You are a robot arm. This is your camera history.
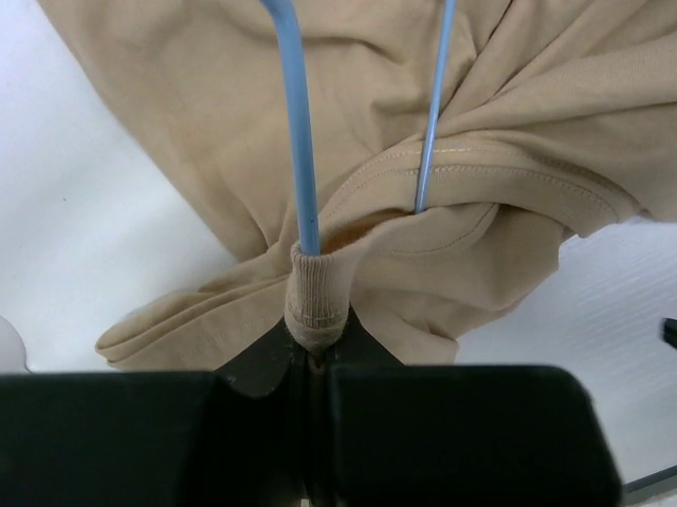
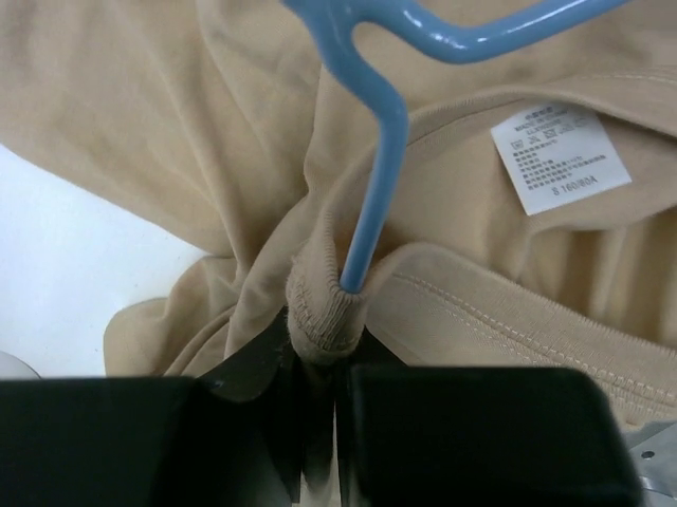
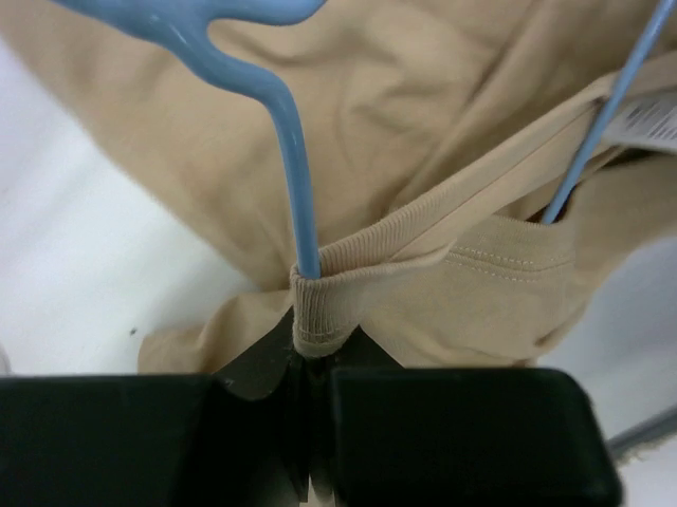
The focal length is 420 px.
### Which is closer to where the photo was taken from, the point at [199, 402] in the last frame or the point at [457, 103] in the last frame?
point at [199, 402] in the last frame

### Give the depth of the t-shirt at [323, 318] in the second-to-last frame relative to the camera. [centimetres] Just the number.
9.7

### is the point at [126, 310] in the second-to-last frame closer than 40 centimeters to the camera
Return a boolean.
True

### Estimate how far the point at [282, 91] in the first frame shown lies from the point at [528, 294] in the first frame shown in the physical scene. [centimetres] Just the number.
16.0

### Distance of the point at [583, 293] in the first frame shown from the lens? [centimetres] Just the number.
22.0

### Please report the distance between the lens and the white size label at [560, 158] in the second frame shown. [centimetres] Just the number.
17.1

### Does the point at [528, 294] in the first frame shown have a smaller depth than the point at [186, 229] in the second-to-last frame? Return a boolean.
False

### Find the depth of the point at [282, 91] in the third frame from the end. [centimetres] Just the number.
19.5

